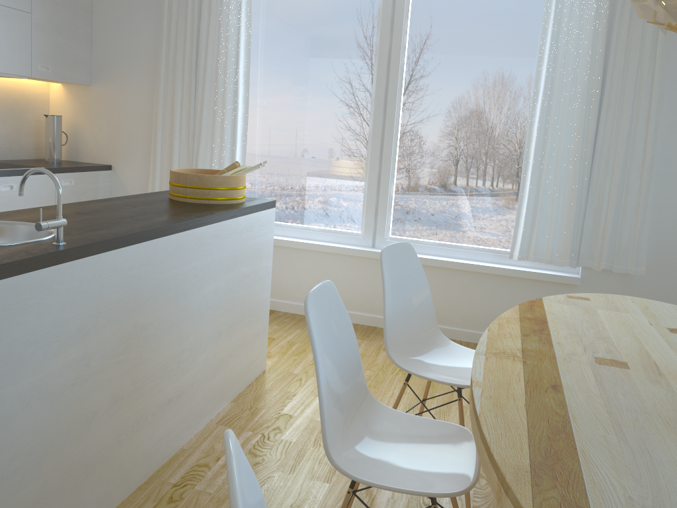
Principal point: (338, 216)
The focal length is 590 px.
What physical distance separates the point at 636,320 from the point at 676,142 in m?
1.81

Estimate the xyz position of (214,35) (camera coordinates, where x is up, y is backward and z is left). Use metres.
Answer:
(1.28, -4.14, 0.88)

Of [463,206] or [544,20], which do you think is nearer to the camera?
[544,20]

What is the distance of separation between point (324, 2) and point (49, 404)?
10.6ft

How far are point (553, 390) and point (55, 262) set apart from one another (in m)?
1.36

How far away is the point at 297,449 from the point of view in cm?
246

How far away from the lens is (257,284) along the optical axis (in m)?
3.01

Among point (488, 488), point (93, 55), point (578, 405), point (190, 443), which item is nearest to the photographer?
point (578, 405)

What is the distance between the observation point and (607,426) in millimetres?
1303

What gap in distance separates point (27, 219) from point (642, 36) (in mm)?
3349

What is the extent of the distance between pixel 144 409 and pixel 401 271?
112 centimetres

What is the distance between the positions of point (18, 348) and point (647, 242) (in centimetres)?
343

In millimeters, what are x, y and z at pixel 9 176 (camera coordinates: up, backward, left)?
(254, -3647, 2050)

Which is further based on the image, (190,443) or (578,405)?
(190,443)

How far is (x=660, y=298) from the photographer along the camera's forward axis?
3.60 metres

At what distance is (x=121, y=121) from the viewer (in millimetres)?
4510

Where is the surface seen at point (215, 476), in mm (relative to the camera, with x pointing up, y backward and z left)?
(-989, -2230, 467)

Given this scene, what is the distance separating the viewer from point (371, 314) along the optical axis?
13.6ft

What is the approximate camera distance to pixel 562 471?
110cm

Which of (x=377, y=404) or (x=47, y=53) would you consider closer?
(x=377, y=404)

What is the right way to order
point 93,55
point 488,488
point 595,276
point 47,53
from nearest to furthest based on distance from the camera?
point 488,488 → point 595,276 → point 47,53 → point 93,55

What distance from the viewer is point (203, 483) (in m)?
2.18

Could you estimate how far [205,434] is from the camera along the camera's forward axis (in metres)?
2.52
